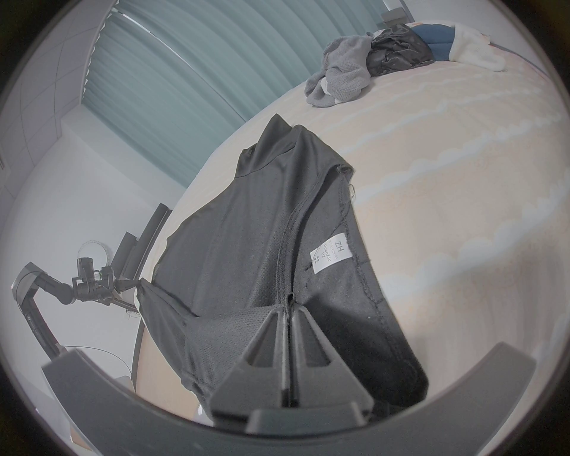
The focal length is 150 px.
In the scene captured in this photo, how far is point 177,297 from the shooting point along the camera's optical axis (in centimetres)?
21.4

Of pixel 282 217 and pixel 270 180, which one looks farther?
pixel 270 180

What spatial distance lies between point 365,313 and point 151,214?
271.9 cm

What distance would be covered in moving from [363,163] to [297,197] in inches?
2.97

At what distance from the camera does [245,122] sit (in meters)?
1.406

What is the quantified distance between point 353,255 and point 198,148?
7.431 ft

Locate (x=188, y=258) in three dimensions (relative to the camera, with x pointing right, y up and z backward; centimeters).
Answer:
(-18.6, -5.9, -26.7)

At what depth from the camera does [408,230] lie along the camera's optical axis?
0.083 metres

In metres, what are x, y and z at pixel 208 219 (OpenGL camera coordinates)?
(-0.161, 0.018, -0.304)

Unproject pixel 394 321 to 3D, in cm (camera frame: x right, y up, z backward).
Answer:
(5.8, -4.9, -6.3)

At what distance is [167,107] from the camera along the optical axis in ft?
3.957

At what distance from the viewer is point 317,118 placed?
0.261 meters

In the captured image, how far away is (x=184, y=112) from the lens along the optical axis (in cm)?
130.2

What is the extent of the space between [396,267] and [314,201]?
92 millimetres

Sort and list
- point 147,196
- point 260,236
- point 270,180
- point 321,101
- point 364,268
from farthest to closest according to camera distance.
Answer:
1. point 147,196
2. point 321,101
3. point 270,180
4. point 260,236
5. point 364,268

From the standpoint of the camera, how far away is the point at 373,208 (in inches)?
4.23

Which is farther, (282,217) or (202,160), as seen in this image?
(202,160)

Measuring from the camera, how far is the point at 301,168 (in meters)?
0.178

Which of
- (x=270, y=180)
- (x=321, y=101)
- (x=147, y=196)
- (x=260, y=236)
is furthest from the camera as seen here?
(x=147, y=196)

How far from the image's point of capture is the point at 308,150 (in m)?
0.192

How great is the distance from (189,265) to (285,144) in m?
0.275

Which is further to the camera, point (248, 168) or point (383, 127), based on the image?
point (248, 168)

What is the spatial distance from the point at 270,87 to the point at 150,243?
7.675ft
